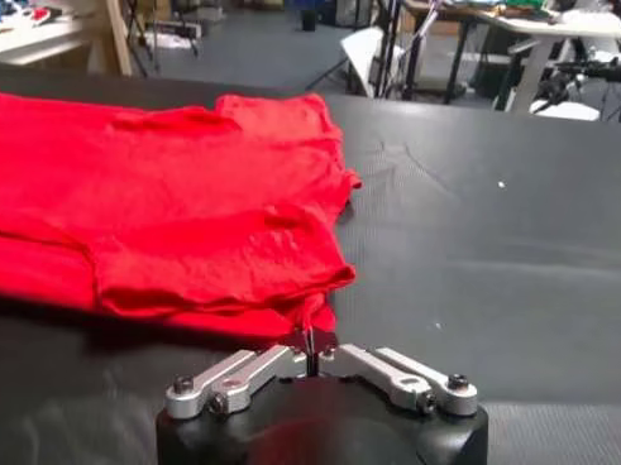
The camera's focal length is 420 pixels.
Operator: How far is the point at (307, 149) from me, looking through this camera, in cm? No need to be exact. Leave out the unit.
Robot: 42
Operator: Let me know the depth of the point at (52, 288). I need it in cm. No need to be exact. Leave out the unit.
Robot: 24
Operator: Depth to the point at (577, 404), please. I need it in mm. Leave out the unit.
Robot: 228
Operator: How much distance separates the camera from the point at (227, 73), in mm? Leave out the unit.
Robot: 3537
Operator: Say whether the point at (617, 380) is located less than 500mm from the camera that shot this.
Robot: Yes
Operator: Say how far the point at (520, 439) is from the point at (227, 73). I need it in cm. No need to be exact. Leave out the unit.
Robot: 372
